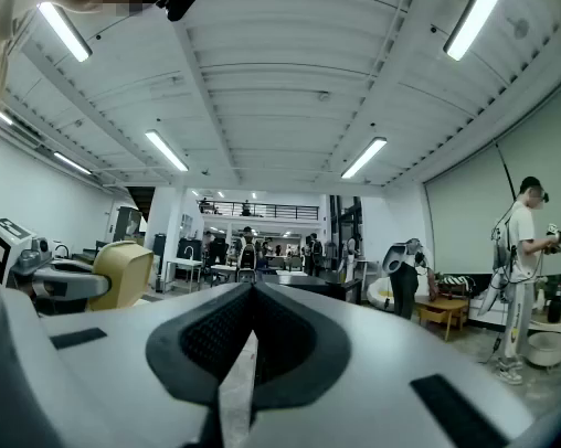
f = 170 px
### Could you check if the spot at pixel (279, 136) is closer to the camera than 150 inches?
yep

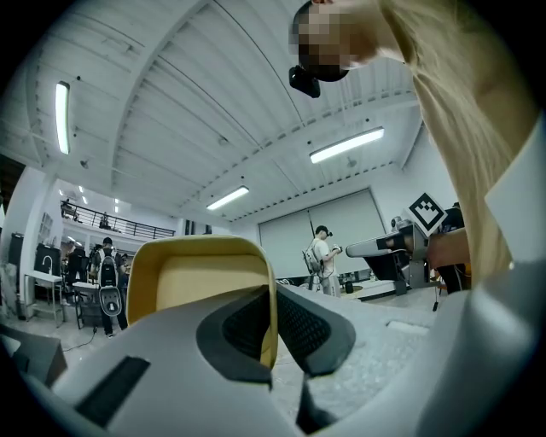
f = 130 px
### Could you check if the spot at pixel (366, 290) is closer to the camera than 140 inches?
yep

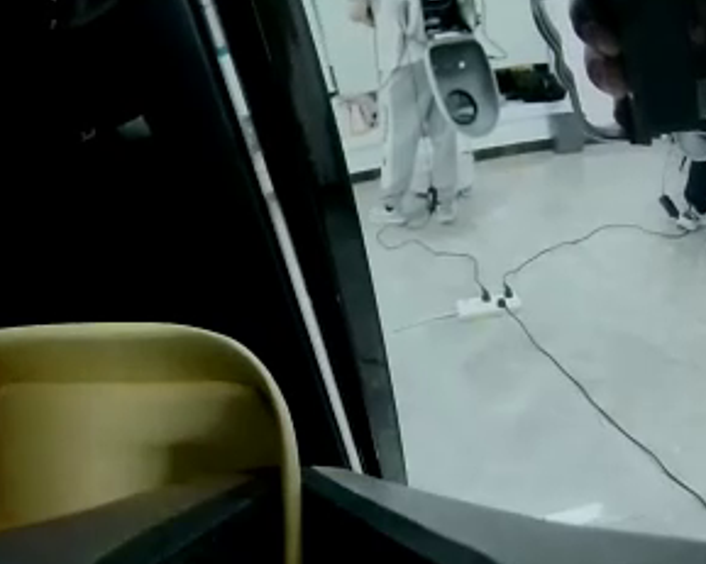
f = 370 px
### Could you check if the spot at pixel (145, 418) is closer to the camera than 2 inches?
nope

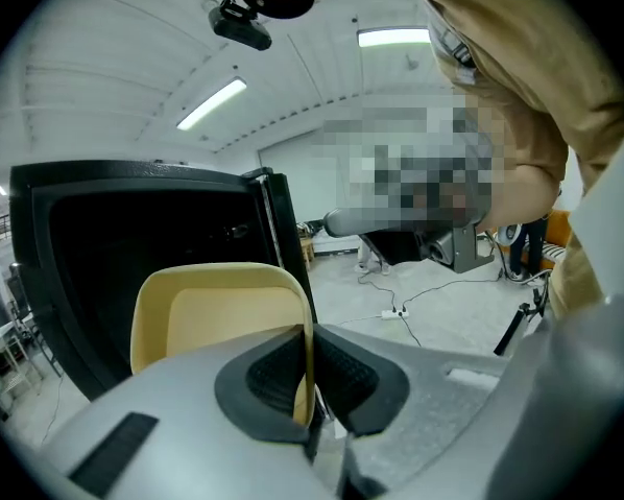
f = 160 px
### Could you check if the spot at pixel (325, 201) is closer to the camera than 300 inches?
yep

